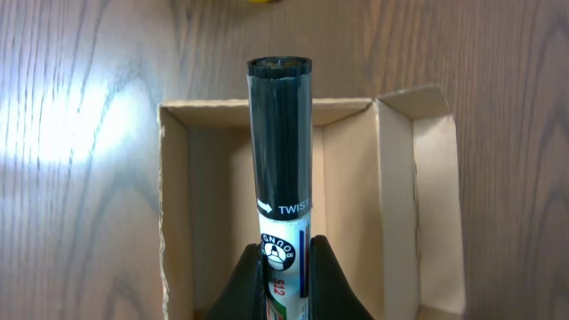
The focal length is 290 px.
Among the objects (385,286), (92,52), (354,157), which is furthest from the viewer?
(92,52)

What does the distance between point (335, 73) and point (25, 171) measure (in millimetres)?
293

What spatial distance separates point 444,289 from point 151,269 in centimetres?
29.6

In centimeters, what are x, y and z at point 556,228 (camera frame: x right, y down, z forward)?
(32.3, 8.3, 33.7)

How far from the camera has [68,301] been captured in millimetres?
245

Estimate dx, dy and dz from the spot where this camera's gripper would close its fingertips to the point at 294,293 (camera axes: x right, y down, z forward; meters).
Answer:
(0.003, -0.006, -0.034)

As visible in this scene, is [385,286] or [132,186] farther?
[132,186]

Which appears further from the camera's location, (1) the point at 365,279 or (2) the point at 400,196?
(2) the point at 400,196

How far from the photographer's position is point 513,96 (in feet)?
1.08

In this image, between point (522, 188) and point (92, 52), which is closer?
point (92, 52)

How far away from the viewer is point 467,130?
1.046 feet

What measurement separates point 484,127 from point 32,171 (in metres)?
0.45

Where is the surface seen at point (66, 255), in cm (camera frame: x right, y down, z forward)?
(-18.5, 8.3, 24.5)

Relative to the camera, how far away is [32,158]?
242 mm

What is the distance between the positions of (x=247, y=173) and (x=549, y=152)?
0.36 m

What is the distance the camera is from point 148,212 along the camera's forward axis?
0.845 feet

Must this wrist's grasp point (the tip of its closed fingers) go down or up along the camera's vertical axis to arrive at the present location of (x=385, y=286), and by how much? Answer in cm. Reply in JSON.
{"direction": "down", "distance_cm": 5.2}

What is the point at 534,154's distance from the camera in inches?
13.15

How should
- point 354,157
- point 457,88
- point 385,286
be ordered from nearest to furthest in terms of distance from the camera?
1. point 385,286
2. point 354,157
3. point 457,88

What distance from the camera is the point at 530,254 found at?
33.0 cm

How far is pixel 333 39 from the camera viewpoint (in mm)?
293

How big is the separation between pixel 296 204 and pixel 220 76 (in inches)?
8.81

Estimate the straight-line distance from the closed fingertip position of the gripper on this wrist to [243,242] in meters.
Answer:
0.18

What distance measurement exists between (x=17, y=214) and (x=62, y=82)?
4.64 inches

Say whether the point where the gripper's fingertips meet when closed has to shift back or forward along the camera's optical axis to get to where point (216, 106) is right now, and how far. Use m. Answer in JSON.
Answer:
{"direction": "forward", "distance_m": 0.080}

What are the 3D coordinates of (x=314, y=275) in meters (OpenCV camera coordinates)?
(0.008, 0.027, 0.068)

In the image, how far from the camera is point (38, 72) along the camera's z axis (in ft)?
0.80
